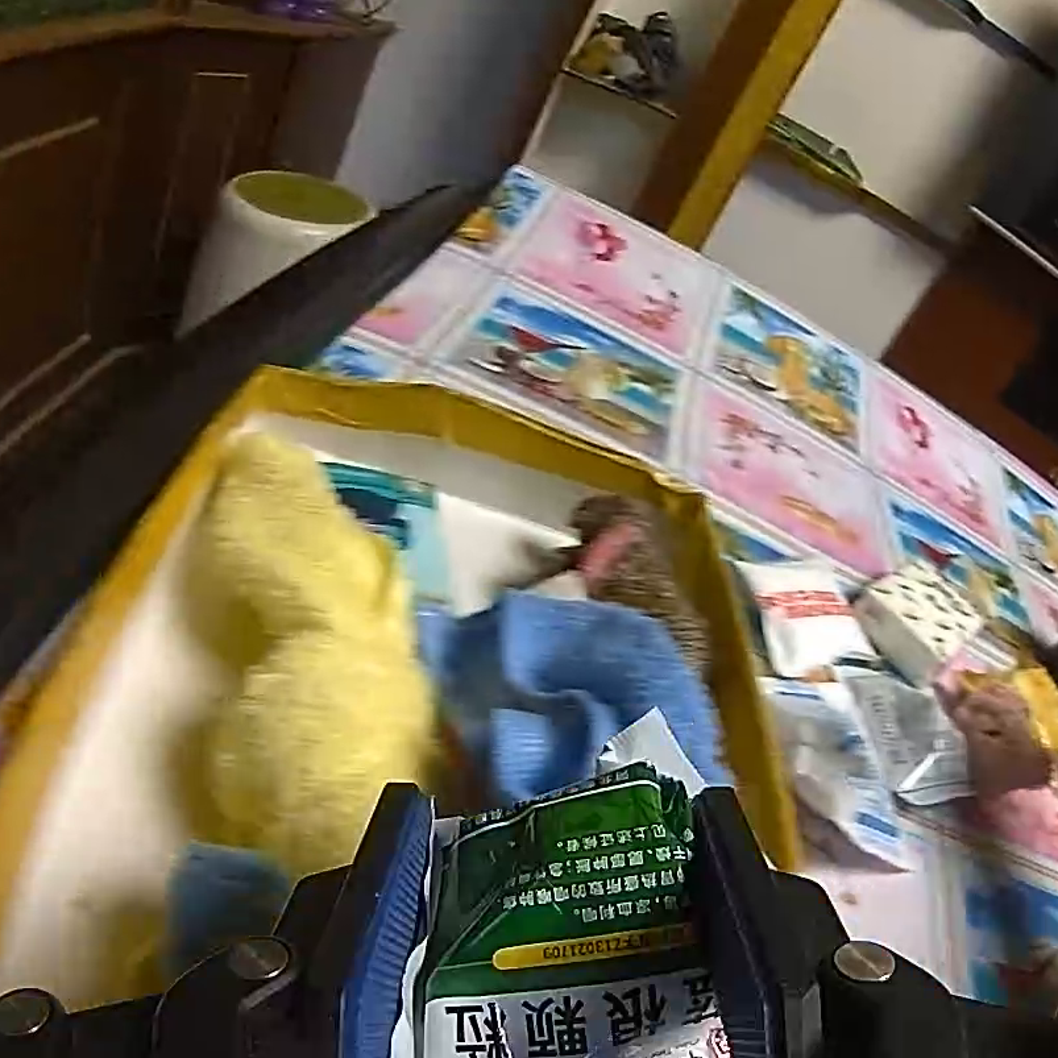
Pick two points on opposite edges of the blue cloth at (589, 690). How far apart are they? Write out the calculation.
Actual span ≈ 6.4 cm
Edge pixels: (443, 704), (700, 680)
Apparent span = √((700 - 443)² + (704 - 680)²) = 258 px
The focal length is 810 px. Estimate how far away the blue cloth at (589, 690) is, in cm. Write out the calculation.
Depth = focal length × actual span / apparent span = 810 × 6.4 / 258 = 20.1 cm
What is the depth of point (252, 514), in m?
0.23
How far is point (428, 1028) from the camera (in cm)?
10.0
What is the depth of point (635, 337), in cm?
50.7
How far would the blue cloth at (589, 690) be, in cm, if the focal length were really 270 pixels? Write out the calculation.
Depth = focal length × actual span / apparent span = 270 × 6.4 / 258 = 6.7 cm
